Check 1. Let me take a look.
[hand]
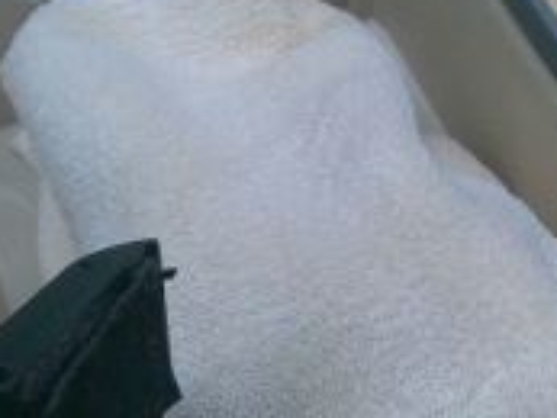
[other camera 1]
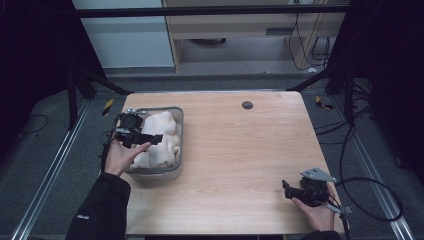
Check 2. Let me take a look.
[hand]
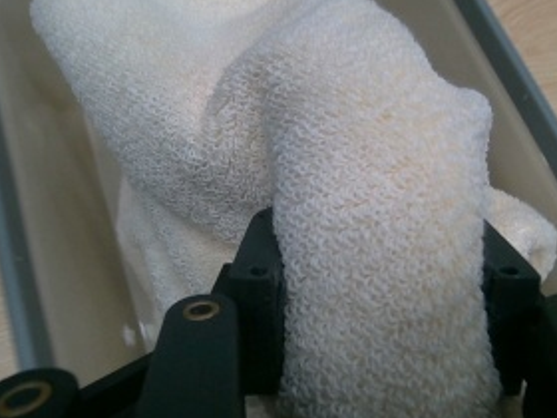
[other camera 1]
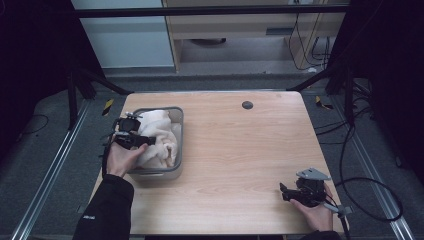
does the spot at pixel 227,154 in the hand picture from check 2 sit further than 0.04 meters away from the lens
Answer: Yep
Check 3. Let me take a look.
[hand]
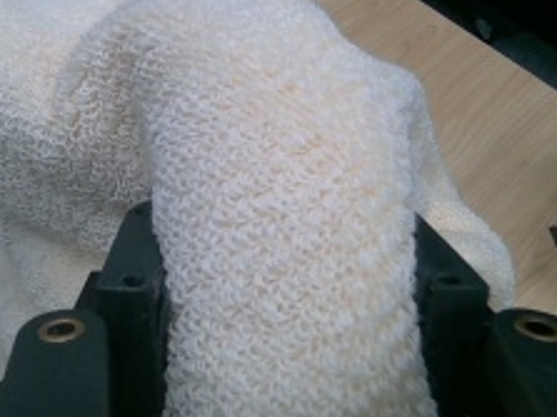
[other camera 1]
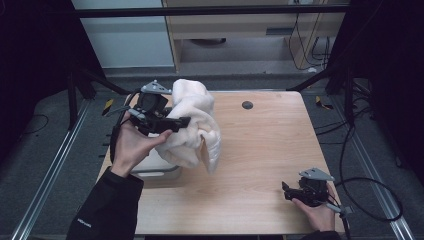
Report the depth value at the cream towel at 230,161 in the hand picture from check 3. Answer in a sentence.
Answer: The depth is 0.082 meters.
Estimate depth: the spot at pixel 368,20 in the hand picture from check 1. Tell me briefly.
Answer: Roughly 0.286 meters.
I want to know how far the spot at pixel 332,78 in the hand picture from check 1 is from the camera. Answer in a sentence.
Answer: It's roughly 0.191 meters from the lens.
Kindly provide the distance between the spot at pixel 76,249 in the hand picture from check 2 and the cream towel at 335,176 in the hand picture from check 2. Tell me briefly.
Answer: About 0.136 meters.
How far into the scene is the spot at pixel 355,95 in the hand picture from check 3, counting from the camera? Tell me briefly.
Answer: 0.090 meters, roughly.
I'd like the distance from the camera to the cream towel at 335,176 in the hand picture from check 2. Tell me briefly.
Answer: Depth: 0.083 meters.
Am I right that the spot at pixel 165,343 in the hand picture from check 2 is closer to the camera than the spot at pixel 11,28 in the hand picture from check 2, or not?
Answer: Yep
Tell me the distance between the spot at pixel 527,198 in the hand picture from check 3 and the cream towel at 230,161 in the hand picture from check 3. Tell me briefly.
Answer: Around 0.465 meters, point to point.
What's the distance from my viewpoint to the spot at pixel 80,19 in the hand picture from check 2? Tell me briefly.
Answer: 0.118 meters or so.
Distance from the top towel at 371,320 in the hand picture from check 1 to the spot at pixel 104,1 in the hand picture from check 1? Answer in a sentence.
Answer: My estimate is 0.150 meters.
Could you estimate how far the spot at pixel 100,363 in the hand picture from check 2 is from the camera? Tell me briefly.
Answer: About 0.163 meters.
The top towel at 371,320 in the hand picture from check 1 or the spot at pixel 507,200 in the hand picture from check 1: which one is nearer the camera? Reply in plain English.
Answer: The top towel at 371,320 in the hand picture from check 1, I think.
